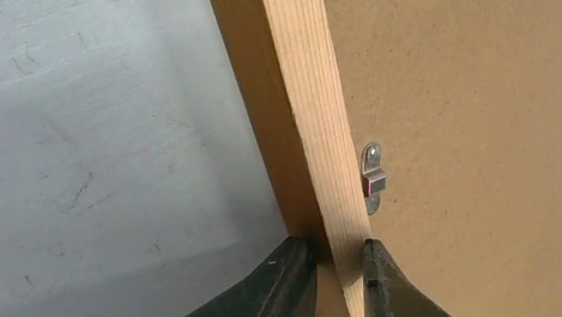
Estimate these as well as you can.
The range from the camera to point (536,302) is 28.8 centimeters.
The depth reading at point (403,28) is 15.0 centimeters.
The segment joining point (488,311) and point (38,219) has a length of 21.7 centimeters.
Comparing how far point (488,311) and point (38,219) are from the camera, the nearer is point (38,219).
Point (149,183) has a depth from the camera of 12.1 centimeters.
